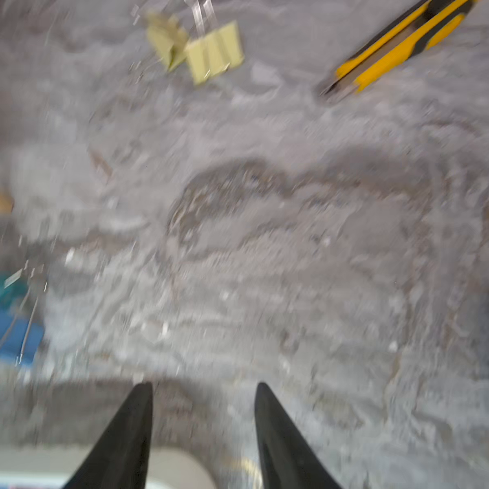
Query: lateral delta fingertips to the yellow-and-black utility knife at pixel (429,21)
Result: right 18.6cm
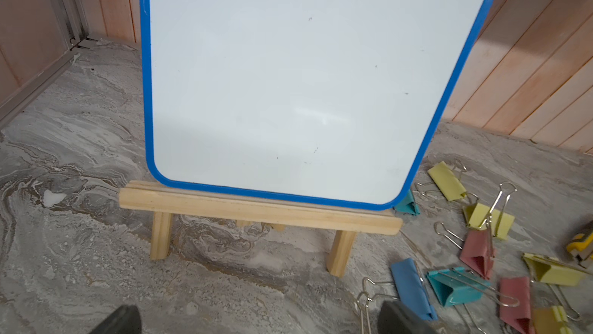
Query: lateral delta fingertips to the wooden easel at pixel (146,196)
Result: left 8.2cm
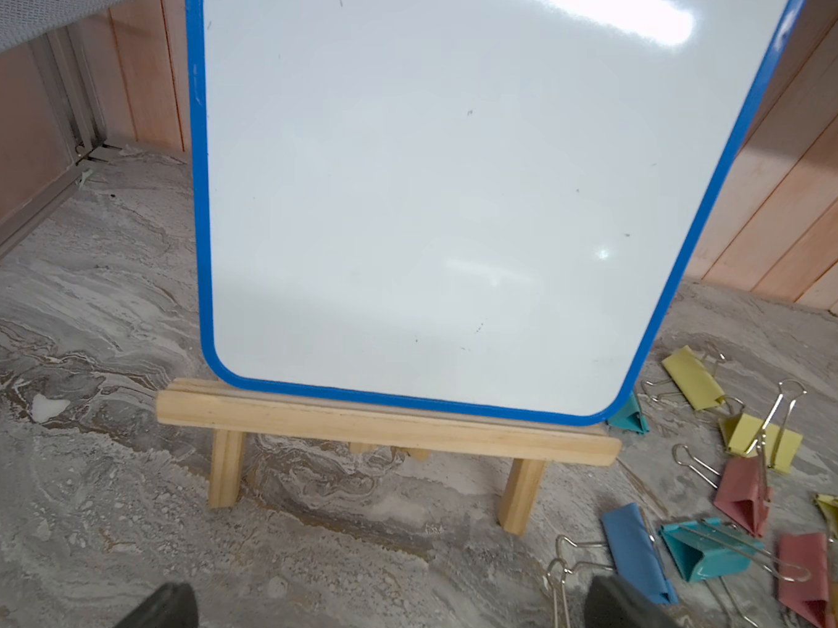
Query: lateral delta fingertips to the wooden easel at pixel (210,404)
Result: left 8.0cm
